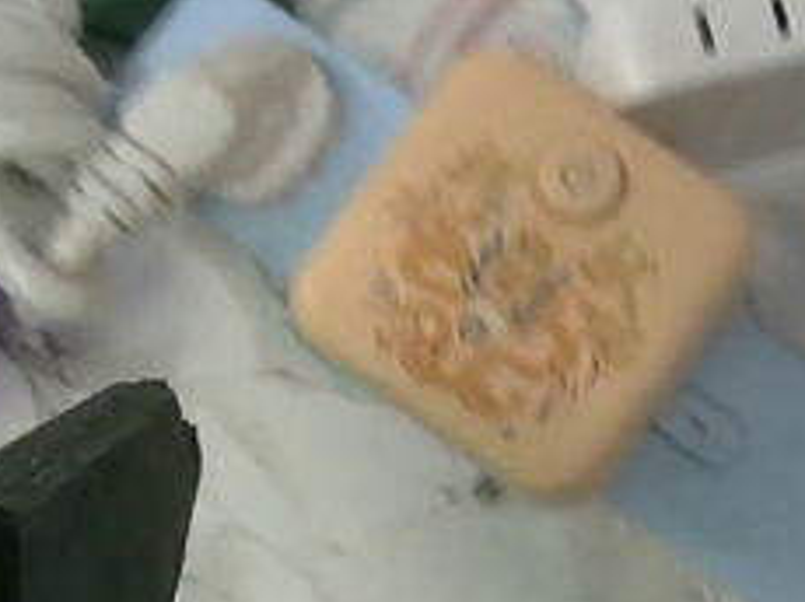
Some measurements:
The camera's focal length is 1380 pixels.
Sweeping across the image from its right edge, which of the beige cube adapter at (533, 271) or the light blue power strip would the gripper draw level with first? the light blue power strip
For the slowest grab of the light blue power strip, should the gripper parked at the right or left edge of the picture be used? left
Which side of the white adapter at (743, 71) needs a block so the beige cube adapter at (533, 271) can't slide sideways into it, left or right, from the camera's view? left
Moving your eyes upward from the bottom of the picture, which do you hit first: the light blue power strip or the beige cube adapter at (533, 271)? the light blue power strip
